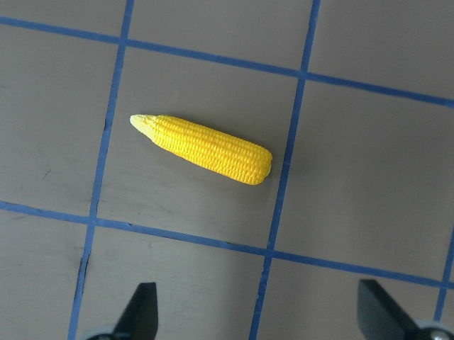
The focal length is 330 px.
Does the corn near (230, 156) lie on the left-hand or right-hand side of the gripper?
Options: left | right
left

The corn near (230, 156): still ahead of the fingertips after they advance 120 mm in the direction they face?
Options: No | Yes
Yes

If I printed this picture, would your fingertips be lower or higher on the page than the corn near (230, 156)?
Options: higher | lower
lower

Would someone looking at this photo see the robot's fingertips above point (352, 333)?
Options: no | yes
yes

